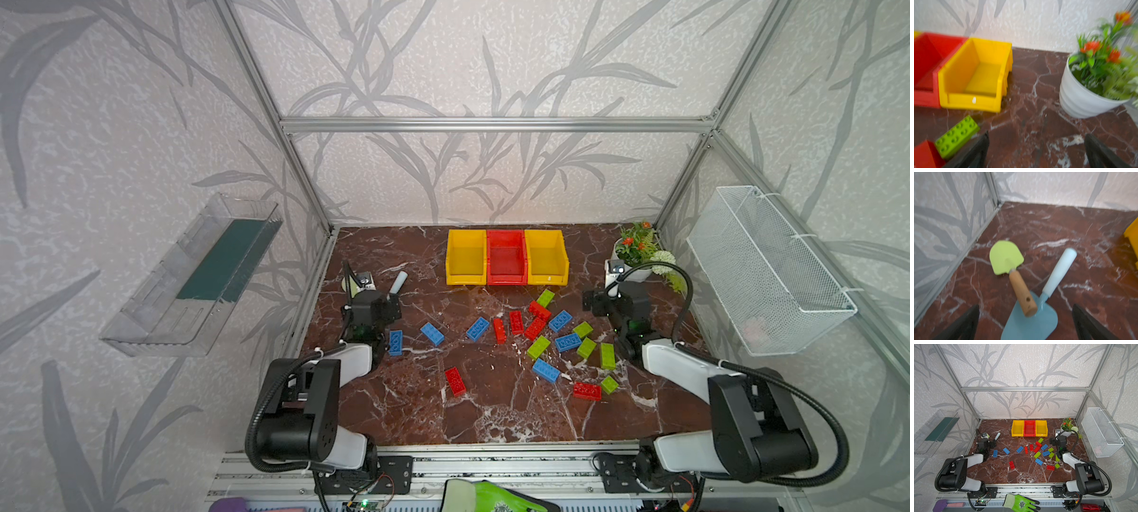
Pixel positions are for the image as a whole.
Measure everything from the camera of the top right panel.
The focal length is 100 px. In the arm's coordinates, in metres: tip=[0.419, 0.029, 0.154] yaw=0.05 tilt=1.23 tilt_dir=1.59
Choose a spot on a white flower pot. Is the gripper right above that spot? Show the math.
White flower pot: at (1080, 99)
Going straight down, the gripper lands at: (1029, 159)
Gap right in the picture ~ 0.086 m
Gap up in the picture ~ 0.076 m
Picture right, in the arm's axes = (cos(yaw), sin(yaw)) = (cos(0.05), sin(0.05)) = (0.999, 0.050)
Picture up, in the arm's axes = (-sin(yaw), cos(yaw)) = (-0.050, 0.999)
Move = gap right * picture right + gap up * picture up = 0.086 * (0.999, 0.050) + 0.076 * (-0.050, 0.999) = (0.082, 0.080) m
Goal = tip + move = (0.419, 0.029) + (0.082, 0.080) = (0.501, 0.109) m
Length of the move = sqrt(0.082**2 + 0.080**2) = 0.115 m
Lined up (within 0.02 m)? 0.115 >= 0.02, so no
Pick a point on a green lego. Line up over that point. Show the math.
Green lego: at (958, 136)
Going straight down, the gripper lands at: (1029, 159)
Gap right in the picture ~ -0.140 m
Gap up in the picture ~ 0.028 m
Picture right, in the arm's axes = (cos(yaw), sin(yaw)) = (cos(0.05), sin(0.05)) = (0.999, 0.050)
Picture up, in the arm's axes = (-sin(yaw), cos(yaw)) = (-0.050, 0.999)
Move = gap right * picture right + gap up * picture up = -0.140 * (0.999, 0.050) + 0.028 * (-0.050, 0.999) = (-0.141, 0.021) m
Goal = tip + move = (0.419, 0.029) + (-0.141, 0.021) = (0.278, 0.050) m
Length of the move = sqrt((-0.141)**2 + 0.021**2) = 0.143 m
Lined up before the move (within 0.02 m)? 0.143 >= 0.02, so no
